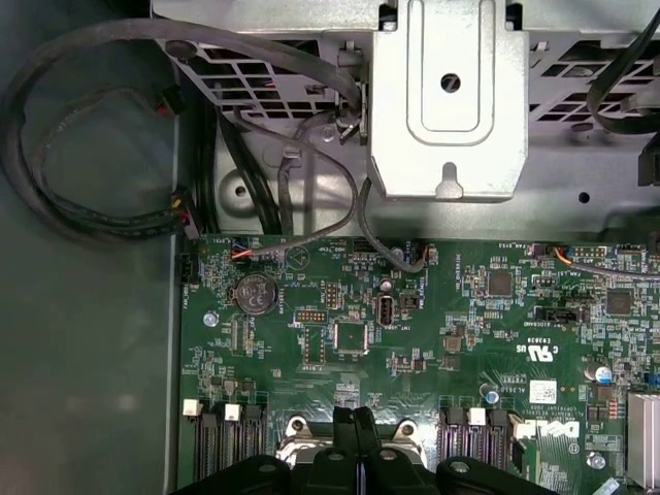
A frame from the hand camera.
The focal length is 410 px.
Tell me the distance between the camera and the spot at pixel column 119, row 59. 149 mm
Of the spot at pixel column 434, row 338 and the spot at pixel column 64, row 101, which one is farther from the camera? the spot at pixel column 434, row 338
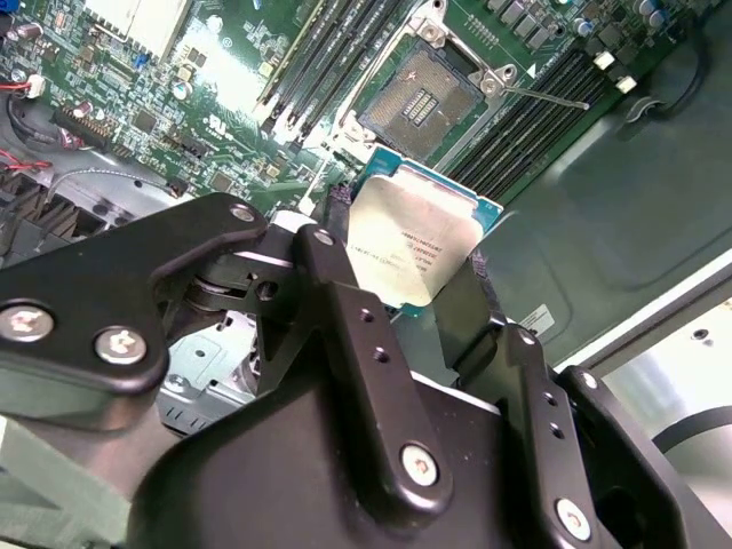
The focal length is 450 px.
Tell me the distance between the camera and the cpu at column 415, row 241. 148 mm
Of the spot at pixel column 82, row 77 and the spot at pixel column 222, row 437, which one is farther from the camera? the spot at pixel column 82, row 77
